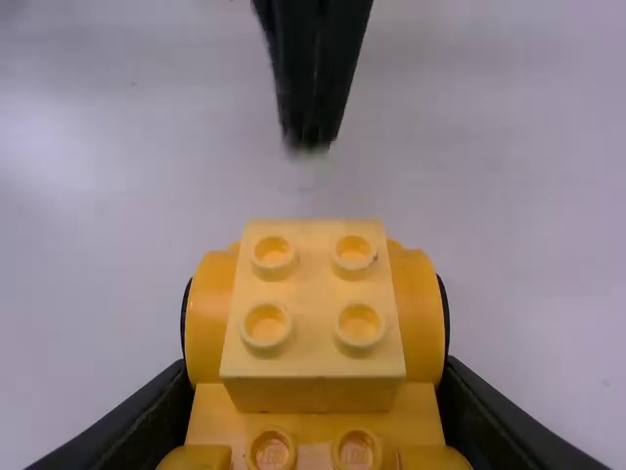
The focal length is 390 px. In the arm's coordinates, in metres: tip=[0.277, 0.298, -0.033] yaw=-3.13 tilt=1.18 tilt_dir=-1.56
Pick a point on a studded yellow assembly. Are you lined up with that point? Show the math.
Studded yellow assembly: at (313, 305)
Going straight down, the gripper lands at: (317, 380)
Offset right in the image: about 0.000 m
Offset up in the image: about 0.001 m
Image right, in the arm's axes = (cos(yaw), sin(yaw)) = (cos(-3.13), sin(-3.13)) = (-1.000, -0.012)
Image up, in the arm's axes = (-sin(yaw), cos(yaw)) = (0.012, -1.000)
Move = offset right * image right + offset up * image up = 0.000 * (-1.000, -0.012) + 0.001 * (0.012, -1.000) = (0.000, -0.001) m
Goal = tip + move = (0.277, 0.298) + (0.000, -0.001) = (0.277, 0.297) m
Distance to move = sqrt(0.000^2 + (-0.001)^2) = 0.001 m
Lined up (within 0.02 m)? 0.001 < 0.02, so yes
